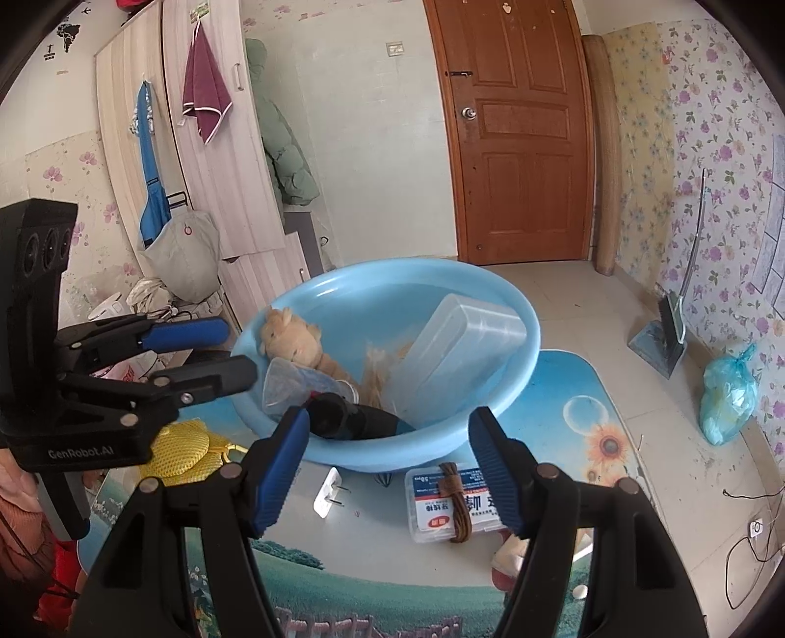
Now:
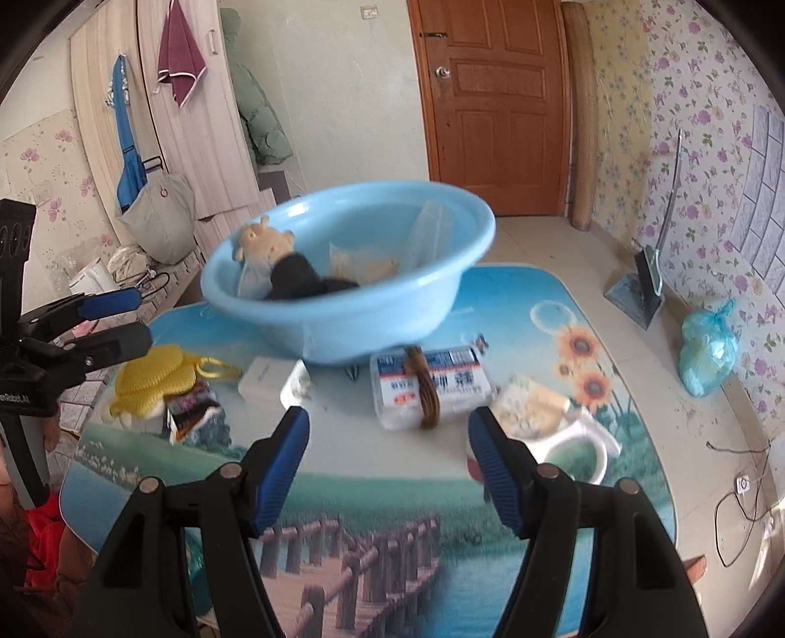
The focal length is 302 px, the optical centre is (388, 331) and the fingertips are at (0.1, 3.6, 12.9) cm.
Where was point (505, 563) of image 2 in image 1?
out of view
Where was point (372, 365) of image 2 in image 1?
[407, 483]
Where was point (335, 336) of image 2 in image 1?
[370, 448]
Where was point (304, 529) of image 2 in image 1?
[336, 624]
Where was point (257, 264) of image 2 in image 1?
[282, 365]
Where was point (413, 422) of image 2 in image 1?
[445, 539]
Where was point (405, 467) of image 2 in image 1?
[434, 576]
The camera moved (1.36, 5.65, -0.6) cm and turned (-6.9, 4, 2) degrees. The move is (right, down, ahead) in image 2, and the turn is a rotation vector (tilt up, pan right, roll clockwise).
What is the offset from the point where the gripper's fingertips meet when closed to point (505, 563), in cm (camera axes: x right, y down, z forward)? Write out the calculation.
Same point in image 1: out of view, so can't triangulate
Depth by eye ≈ 11.9 cm
Right of the camera ≈ 6.4 cm
Down from the camera ≈ 12.6 cm
From the fingertips = (right, down, depth) − fingertips = (6.4, 12.6, 11.9) − (0.1, 3.6, 12.9) = (6.3, 9.0, -1.0) cm
Would the fingertips close on that exact spot? no
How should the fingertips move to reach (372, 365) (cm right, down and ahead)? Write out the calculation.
Same point in image 1: (407, 483)
Lens distortion: too large to triangulate
Depth by eye ≈ 20.1 cm
Right of the camera = (x − centre x) × depth ÷ focal length = (372 − 388) × 20.1 ÷ 302 = -1.1 cm
Down from the camera = (y − centre y) × depth ÷ focal length = (365 − 331) × 20.1 ÷ 302 = 2.3 cm
From the fingertips = (right, down, depth) − fingertips = (-1.1, 2.3, 20.1) − (0.1, 3.6, 12.9) = (-1.2, -1.3, 7.2) cm
Would the fingertips close on that exact spot? no
